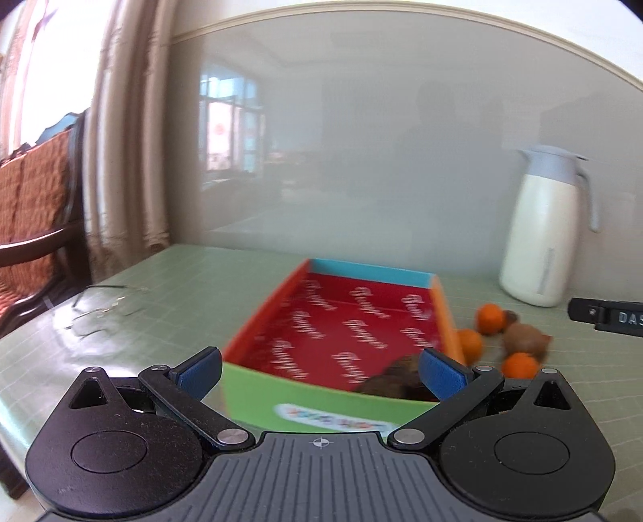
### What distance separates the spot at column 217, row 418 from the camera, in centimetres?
6.7 cm

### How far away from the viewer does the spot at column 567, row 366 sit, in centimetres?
25.6 cm

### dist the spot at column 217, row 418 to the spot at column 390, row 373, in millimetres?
192 mm

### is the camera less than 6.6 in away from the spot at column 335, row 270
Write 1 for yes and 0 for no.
0

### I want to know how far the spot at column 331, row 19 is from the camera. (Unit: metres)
0.436 m

